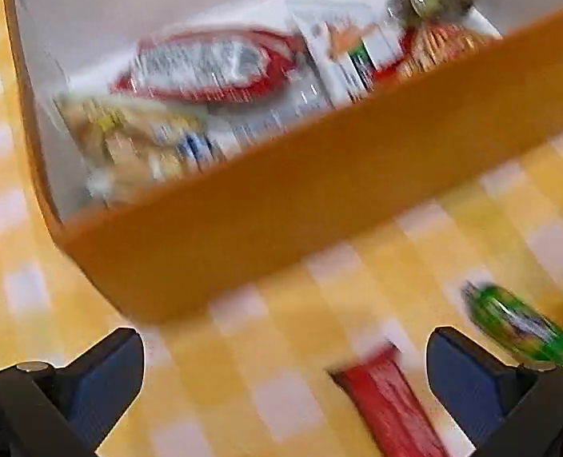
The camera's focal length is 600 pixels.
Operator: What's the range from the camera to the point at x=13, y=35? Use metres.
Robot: 0.285 metres.
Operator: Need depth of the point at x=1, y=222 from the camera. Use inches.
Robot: It's roughly 14.2 inches from the lens.
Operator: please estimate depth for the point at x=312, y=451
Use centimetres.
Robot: Around 27.6 centimetres.
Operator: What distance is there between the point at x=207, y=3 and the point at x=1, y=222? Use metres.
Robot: They're about 0.211 metres apart.
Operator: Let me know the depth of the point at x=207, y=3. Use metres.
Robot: Roughly 0.409 metres from the viewpoint.
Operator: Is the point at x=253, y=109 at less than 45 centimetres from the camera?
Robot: yes
